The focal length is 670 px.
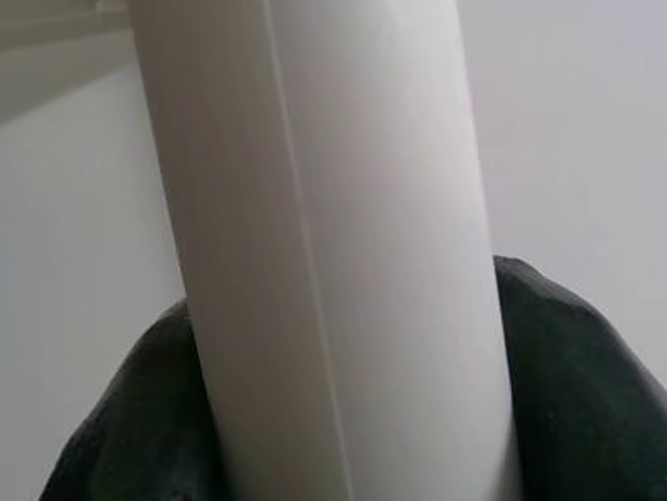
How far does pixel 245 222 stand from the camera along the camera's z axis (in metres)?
0.06

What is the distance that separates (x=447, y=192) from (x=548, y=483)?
29mm

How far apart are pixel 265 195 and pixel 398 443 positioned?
1.03 inches

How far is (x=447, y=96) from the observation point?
6.5 centimetres

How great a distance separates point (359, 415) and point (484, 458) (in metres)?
0.01

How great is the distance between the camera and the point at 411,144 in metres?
0.06

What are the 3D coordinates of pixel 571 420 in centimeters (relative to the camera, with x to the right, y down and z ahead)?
(2.2, 1.6, 6.3)

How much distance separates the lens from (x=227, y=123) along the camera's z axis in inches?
2.39

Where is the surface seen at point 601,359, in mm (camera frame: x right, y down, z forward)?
(26, 11, 67)

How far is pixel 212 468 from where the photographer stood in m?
0.06

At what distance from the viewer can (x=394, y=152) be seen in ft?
0.20

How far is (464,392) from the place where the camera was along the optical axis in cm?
6.5

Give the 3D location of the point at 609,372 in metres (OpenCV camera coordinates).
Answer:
(0.026, 0.012, 0.065)

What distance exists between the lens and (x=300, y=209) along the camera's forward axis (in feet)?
0.20

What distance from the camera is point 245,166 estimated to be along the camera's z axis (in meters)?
0.06

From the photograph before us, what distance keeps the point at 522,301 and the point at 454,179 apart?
1.7 centimetres

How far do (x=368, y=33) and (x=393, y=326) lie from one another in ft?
0.09
